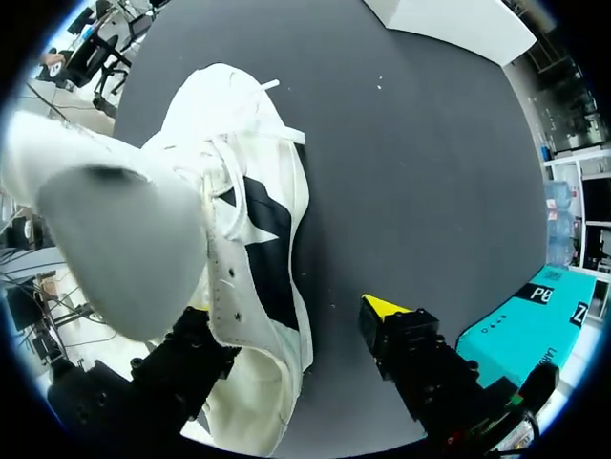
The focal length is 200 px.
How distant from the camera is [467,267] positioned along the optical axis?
0.548 ft

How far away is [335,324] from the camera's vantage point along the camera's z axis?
0.169 metres

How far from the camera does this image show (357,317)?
16.8 cm

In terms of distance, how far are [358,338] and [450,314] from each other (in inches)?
4.38

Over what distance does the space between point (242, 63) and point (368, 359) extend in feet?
1.124

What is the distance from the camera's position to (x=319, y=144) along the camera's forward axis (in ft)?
0.536

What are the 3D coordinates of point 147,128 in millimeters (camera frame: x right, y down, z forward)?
(-189, -115, 162)

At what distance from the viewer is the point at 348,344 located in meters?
0.169

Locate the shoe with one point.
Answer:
[249,219]

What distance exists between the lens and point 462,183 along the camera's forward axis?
0.539 ft

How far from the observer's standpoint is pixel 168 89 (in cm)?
16.1

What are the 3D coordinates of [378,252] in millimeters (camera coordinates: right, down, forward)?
(62, 24, 167)

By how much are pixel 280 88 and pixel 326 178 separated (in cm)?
10.2

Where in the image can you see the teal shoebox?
(530,321)

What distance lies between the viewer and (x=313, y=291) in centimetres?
16.8

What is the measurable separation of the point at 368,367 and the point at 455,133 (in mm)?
274
